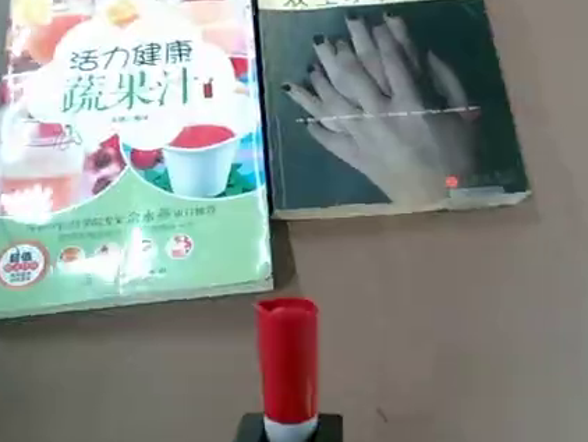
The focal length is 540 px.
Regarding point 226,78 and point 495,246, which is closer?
point 495,246

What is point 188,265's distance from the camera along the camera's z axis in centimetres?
31.3

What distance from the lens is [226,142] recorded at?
13.75 inches

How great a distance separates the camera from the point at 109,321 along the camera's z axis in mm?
319

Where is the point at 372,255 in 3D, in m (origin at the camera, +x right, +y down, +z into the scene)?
(0.049, 0.022, 0.331)

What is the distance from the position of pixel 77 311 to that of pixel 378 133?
0.706ft

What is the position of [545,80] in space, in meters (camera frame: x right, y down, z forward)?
(0.178, -0.100, 0.382)

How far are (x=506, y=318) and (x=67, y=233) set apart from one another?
266mm

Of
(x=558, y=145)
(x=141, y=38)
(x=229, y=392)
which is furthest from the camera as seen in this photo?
(x=141, y=38)

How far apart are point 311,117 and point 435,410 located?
0.648ft

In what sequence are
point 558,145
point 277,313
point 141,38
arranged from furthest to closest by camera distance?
point 141,38 > point 558,145 > point 277,313

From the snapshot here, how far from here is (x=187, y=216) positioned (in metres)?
0.328

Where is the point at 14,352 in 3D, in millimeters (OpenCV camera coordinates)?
(-161, 76, 313)

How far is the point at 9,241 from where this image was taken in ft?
1.074

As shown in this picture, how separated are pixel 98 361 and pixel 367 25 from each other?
284mm

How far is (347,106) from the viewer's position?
36.2 centimetres

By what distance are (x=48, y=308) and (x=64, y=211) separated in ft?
0.198

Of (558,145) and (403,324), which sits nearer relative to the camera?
(403,324)

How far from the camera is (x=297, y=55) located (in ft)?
1.249

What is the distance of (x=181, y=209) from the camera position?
33.1 cm

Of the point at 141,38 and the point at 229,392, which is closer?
the point at 229,392

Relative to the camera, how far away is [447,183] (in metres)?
0.338

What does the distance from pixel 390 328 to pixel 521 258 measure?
9.5cm
